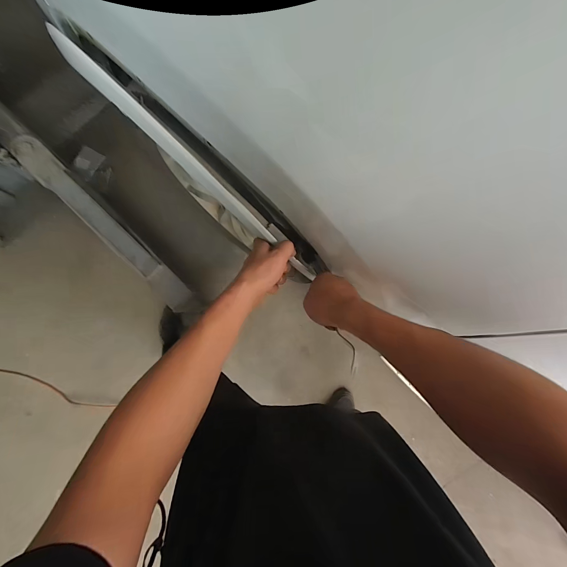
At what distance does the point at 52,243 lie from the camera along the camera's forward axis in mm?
1193

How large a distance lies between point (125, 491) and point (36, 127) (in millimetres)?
1417

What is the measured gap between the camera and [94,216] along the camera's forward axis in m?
0.992

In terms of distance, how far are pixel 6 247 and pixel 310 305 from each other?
1388mm

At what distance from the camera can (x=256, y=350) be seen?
45.00 inches

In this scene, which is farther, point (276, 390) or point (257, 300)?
point (276, 390)

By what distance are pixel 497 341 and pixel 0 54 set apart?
7.215 ft

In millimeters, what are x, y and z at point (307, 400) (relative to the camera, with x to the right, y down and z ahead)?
(92, 458, 1132)

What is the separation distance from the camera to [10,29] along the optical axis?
1339mm

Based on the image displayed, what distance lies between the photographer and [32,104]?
1166 millimetres

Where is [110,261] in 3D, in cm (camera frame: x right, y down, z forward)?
(-70.9, -8.9, 118.4)

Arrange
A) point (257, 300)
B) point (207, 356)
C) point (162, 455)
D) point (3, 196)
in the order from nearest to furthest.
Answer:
point (162, 455) → point (207, 356) → point (257, 300) → point (3, 196)

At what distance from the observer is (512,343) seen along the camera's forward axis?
2.512ft

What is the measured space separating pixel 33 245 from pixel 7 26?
1.093 m

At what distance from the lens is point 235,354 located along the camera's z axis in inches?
43.60

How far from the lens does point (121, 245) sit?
3.317 ft

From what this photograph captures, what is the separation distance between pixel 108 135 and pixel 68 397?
110.7 centimetres

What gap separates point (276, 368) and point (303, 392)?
0.144m

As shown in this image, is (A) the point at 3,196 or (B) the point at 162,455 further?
(A) the point at 3,196

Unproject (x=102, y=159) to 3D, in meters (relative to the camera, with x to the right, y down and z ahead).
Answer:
(-0.750, -0.513, 1.201)

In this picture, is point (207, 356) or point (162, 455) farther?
point (207, 356)

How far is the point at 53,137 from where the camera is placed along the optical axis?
1.119m

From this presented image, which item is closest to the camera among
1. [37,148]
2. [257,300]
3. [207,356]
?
[207,356]
